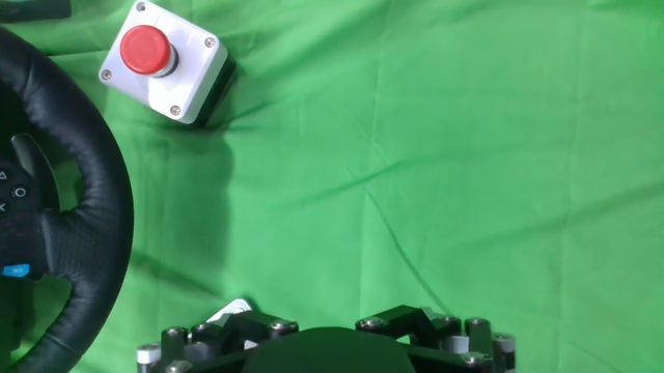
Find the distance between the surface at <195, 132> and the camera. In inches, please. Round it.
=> Around 17in.
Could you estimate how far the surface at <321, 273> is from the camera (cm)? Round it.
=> Roughly 43cm.
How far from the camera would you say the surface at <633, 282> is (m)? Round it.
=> I'd estimate 0.43m.
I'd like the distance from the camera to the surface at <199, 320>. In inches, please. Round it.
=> Estimated at 17in.
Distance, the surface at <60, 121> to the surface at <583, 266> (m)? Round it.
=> It's about 0.44m.
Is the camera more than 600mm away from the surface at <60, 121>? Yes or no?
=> No
